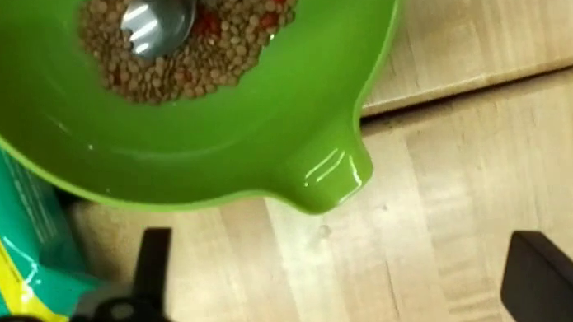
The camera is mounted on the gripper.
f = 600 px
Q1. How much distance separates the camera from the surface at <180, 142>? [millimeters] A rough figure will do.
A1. The distance between the lens and the surface at <180, 142> is 292mm.

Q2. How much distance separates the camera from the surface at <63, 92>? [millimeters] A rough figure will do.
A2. The distance between the lens and the surface at <63, 92> is 289mm.

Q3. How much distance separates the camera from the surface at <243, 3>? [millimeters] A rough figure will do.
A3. The distance between the lens and the surface at <243, 3> is 294mm.

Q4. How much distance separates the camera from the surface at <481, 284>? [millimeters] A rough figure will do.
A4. The distance between the lens and the surface at <481, 284> is 333mm.

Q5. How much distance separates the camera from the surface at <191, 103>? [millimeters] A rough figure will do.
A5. The distance between the lens and the surface at <191, 103> is 304mm.

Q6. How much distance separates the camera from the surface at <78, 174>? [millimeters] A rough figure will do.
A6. The distance between the lens and the surface at <78, 174> is 249mm.

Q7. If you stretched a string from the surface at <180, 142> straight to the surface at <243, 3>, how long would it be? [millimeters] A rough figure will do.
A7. The surface at <180, 142> and the surface at <243, 3> sit about 73mm from each other.

